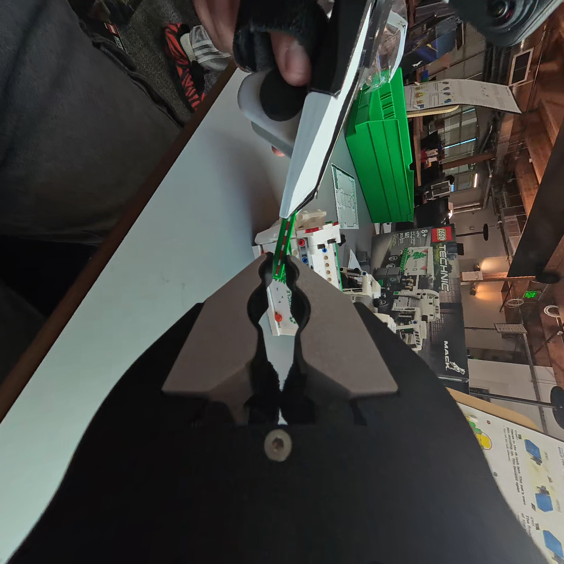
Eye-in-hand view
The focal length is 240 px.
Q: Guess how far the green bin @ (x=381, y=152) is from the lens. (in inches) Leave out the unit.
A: 19.5
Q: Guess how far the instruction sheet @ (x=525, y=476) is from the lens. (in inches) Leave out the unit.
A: 16.7
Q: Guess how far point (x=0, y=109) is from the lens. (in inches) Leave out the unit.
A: 7.5
